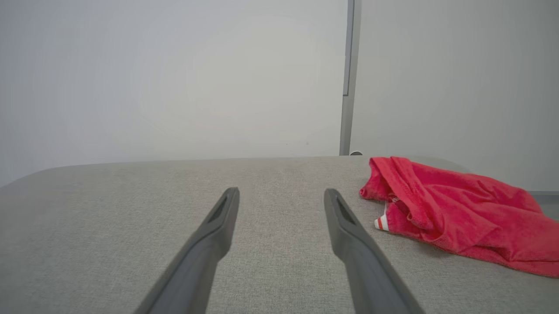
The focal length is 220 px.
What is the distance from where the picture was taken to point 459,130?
621mm

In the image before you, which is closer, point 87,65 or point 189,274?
point 189,274

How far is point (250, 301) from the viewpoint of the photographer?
199 mm

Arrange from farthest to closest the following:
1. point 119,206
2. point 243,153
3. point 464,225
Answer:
point 243,153 → point 119,206 → point 464,225

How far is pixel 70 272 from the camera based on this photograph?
238 millimetres

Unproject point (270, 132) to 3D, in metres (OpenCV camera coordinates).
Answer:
(-0.025, -0.072, 0.643)

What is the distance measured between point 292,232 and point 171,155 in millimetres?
569

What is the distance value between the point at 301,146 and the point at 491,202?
45.1 centimetres

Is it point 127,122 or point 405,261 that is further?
point 127,122

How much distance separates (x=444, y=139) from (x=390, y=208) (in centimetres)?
54.7

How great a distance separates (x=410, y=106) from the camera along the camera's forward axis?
0.61 meters

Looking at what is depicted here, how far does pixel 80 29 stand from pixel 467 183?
88.8 centimetres

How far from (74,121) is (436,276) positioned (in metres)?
0.96

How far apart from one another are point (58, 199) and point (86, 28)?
452 mm

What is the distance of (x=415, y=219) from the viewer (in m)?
0.22

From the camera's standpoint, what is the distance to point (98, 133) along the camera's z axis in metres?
0.68

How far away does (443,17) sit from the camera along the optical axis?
0.50 m

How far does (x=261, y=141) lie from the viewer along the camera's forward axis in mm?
658

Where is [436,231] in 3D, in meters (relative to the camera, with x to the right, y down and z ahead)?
(0.160, 0.077, 0.216)

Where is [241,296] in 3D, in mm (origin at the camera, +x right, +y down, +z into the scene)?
(-36, 134, 203)

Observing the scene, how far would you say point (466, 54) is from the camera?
1.742 ft

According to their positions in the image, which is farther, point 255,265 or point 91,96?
point 91,96

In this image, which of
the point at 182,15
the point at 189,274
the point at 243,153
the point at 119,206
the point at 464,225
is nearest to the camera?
the point at 189,274
